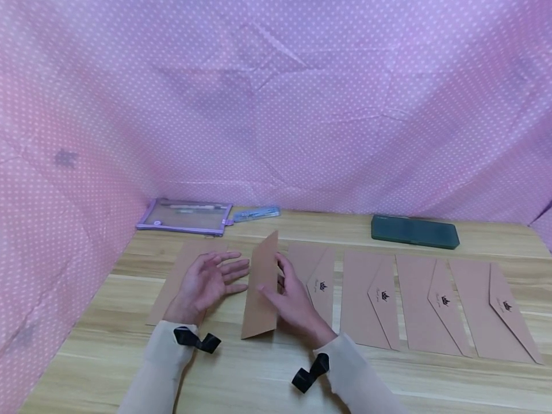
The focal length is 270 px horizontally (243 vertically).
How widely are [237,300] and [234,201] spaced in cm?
29.1

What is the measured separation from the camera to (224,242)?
65.9 centimetres

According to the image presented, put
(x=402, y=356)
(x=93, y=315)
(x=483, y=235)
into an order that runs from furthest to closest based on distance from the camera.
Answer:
1. (x=483, y=235)
2. (x=93, y=315)
3. (x=402, y=356)

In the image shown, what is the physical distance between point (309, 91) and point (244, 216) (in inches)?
14.46

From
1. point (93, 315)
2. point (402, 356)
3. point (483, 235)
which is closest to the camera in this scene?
point (402, 356)

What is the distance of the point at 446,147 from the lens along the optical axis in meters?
0.536

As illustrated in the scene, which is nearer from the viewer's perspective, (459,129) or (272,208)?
(459,129)

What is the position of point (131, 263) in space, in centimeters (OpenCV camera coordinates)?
(-32.8, 14.3, 63.0)

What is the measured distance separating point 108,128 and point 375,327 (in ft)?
2.282

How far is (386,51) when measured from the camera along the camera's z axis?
0.426 metres

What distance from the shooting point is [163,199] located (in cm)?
77.1

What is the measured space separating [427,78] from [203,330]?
62.6 centimetres

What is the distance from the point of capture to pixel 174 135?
1.957ft

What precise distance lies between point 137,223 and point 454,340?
753mm

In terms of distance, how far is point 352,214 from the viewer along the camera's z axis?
712mm

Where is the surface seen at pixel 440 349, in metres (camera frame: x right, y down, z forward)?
(0.296, 0.285, 0.462)

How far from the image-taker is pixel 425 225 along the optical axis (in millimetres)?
624

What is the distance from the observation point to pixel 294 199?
0.681 meters

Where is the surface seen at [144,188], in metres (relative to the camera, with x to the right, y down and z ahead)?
(-0.343, -0.055, 0.722)

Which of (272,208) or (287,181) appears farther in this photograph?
(272,208)

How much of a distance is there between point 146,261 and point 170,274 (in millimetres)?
76

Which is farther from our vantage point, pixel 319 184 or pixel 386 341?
pixel 319 184

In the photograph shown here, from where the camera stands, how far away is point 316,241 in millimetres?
641
